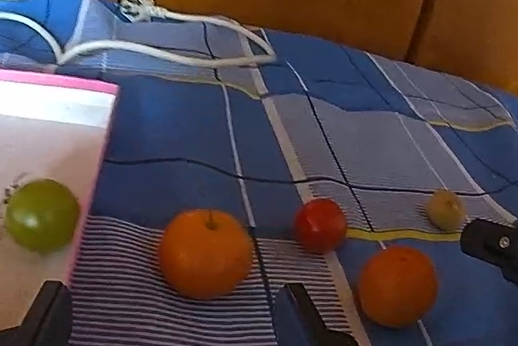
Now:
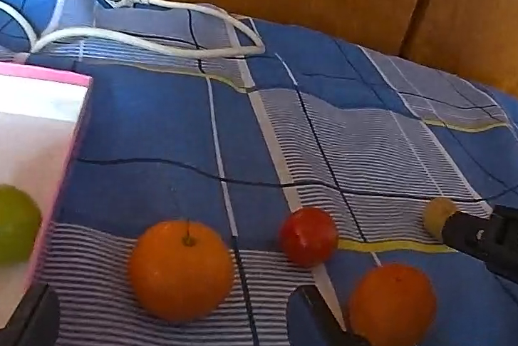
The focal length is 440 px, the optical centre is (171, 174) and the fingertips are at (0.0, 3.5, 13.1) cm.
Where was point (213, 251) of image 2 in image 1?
[233, 237]
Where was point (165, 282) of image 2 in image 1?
[191, 264]
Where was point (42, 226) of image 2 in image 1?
[81, 217]
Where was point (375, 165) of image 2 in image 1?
[381, 162]
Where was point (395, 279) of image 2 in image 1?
[400, 259]
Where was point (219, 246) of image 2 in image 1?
[239, 233]
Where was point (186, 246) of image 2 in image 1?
[209, 231]
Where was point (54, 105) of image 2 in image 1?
[83, 112]
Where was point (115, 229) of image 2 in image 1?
[144, 220]
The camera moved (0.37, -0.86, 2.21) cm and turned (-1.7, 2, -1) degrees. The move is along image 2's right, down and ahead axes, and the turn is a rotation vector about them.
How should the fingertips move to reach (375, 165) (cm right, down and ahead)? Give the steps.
Match in image 1: (381, 162)
Lens distortion: too large to triangulate
Depth by eye ≈ 28.6 cm
Right of the camera ≈ 14.3 cm
Down from the camera ≈ -0.7 cm
From the fingertips = (right, down, depth) - fingertips = (14.3, -0.7, 28.6) - (0.0, 3.5, 13.1) = (14.3, -4.2, 15.5) cm
Between the fingers? no
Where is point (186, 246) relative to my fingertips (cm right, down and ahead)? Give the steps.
Match in image 1: (209, 231)
Lens distortion: small
Corrected for the turn = (209, 231) rotated by (1.7, -2, 1) degrees = (193, 218)
Parallax in y = 218 - 246 = -28 px
Pixels from centre = 218 - 174 = 44 px
Depth = (focal length × move down - pixels from centre × move ahead) / parallax = (440 × (-0.86) - 44 × 2.21) / (-28) = (-378.4 - 97.24) / (-28) = -475.64 / (-28) = 17.0 cm
Right of the camera = (x - centre x) × depth / focal length = (186 - 171) × 17.0 / 440 = 0.6 cm
Down from the camera = (y - centre y) × depth / focal length = (246 - 174) × 17.0 / 440 = 2.8 cm
From the fingertips = (right, down, depth) - fingertips = (0.6, 2.8, 17.0) - (0.0, 3.5, 13.1) = (0.6, -0.7, 3.9) cm
Between the fingers? no
